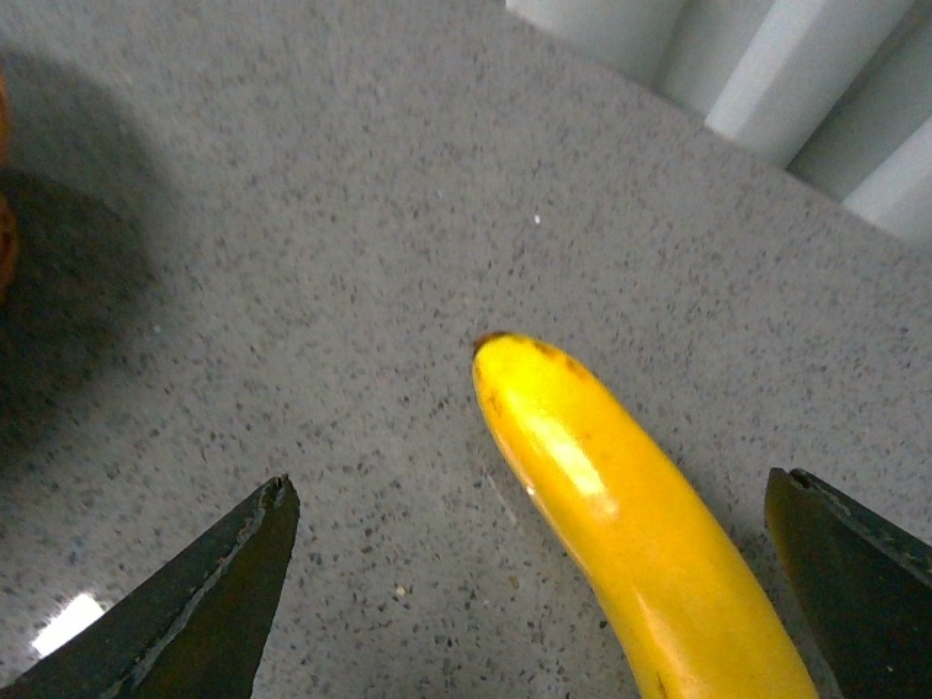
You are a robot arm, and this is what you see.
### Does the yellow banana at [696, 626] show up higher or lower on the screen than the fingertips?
Lower.

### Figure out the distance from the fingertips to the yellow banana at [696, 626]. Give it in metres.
Roughly 0.071 meters.

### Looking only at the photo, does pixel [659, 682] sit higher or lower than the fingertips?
Lower.

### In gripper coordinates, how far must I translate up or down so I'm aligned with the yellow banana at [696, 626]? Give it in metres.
0.053 meters down.

